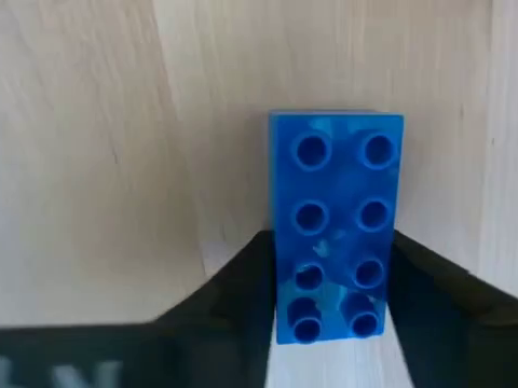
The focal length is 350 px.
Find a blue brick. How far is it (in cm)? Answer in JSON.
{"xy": [335, 220], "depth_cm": 9.1}
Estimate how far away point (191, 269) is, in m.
0.107
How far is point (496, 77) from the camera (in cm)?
10.5
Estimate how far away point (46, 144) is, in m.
0.089
